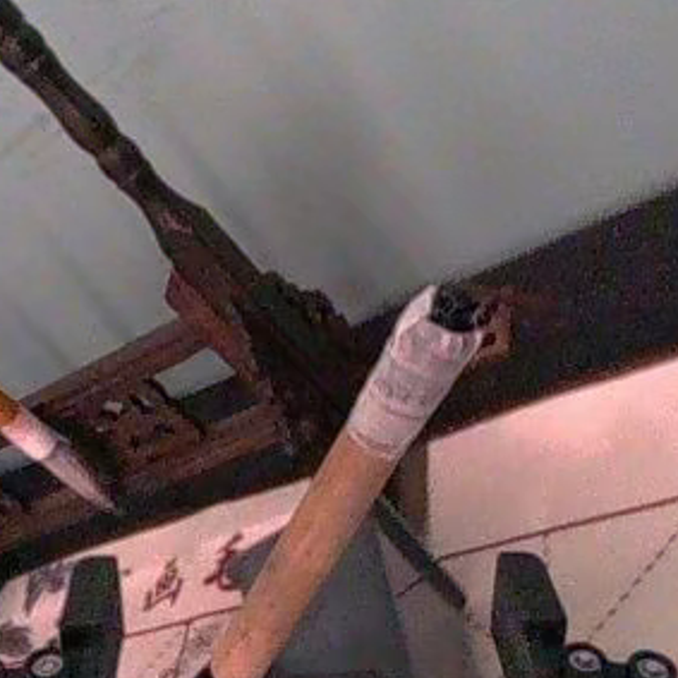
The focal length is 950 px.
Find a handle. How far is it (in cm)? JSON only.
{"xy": [432, 343], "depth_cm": 17.2}
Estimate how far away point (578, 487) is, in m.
0.295
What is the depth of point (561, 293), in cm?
36.7
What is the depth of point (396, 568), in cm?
27.0
